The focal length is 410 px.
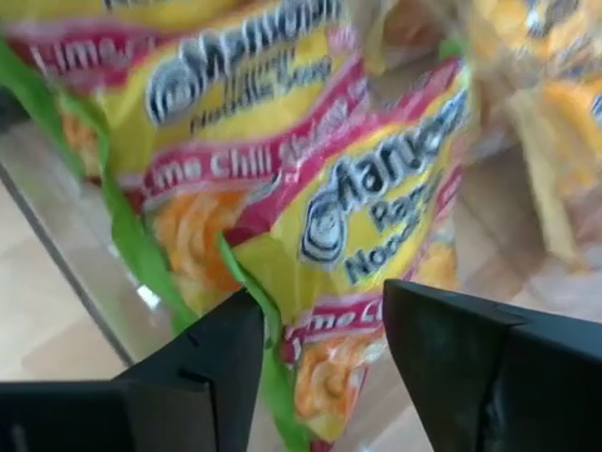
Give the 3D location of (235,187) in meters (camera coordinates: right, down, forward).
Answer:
(-0.025, -0.014, 0.151)

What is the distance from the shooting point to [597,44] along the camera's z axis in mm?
241

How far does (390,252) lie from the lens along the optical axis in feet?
0.424

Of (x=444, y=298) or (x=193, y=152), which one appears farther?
(x=193, y=152)

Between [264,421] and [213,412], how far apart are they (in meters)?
0.132

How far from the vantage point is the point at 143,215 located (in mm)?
144

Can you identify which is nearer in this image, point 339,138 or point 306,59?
point 339,138

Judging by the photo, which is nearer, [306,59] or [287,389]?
[287,389]

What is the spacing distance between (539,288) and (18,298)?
27.8cm

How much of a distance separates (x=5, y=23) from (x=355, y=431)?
0.209 metres

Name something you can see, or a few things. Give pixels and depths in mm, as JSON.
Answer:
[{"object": "green-and-pink packet", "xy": [383, 239], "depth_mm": 127}]

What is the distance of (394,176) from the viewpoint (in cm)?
12.8

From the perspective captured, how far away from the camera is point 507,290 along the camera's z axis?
0.243 m

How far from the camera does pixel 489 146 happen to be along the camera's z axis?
0.775 ft

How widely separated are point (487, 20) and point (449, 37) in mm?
22

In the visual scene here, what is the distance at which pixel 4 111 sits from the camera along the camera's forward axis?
180 mm

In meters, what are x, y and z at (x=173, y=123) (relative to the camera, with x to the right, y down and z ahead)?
(-0.042, -0.034, 0.132)

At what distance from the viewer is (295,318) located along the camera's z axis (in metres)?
0.117
